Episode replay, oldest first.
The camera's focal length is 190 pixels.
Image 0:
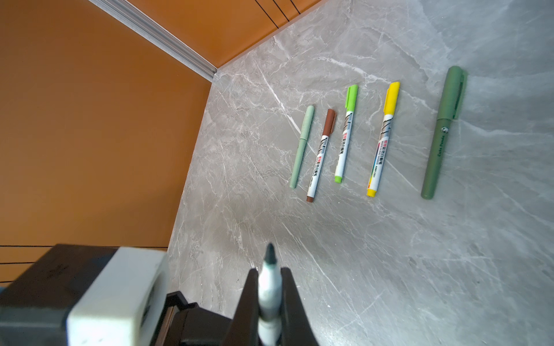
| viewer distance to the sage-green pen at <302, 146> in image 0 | 33.6 centimetres. |
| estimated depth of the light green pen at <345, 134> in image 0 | 28.2 centimetres. |
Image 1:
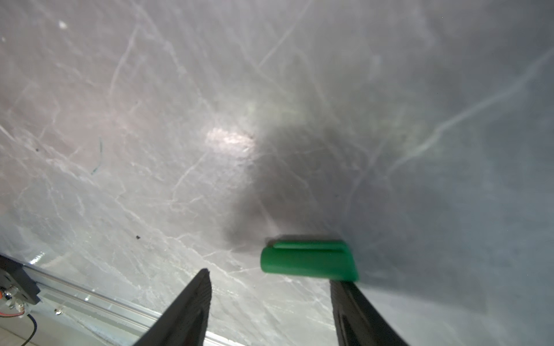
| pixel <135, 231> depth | 12.3 centimetres. |
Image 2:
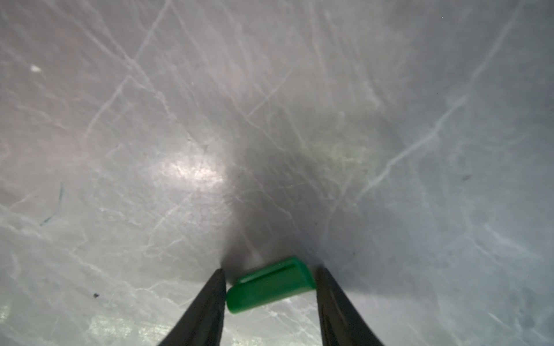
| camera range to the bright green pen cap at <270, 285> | 9.1 centimetres. |
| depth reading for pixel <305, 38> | 6.4 centimetres. |
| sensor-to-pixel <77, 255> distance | 9.8 centimetres. |
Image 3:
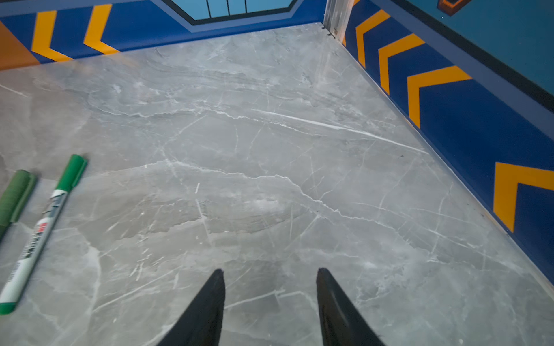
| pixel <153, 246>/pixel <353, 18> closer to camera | Pixel <153, 246>. |
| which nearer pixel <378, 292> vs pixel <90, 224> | Pixel <378, 292>. |
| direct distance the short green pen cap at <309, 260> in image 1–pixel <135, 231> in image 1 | 10.9 centimetres. |
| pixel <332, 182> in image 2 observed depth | 8.0 centimetres. |
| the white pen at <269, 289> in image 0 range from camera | 7.6 centimetres. |
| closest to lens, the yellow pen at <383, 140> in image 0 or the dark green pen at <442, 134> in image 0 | The dark green pen. |
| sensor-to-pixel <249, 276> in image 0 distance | 8.7 centimetres. |
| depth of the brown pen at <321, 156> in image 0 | 30.2 centimetres. |
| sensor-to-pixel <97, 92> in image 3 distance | 29.1 centimetres. |
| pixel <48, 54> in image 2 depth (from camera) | 6.8 centimetres. |
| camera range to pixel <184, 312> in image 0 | 14.0 centimetres. |
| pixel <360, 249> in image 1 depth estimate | 8.5 centimetres. |
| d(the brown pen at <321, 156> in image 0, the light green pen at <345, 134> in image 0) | 4.6 centimetres. |
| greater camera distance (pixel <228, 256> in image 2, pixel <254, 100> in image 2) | Pixel <228, 256> in image 2. |
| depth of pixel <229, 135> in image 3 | 24.8 centimetres. |
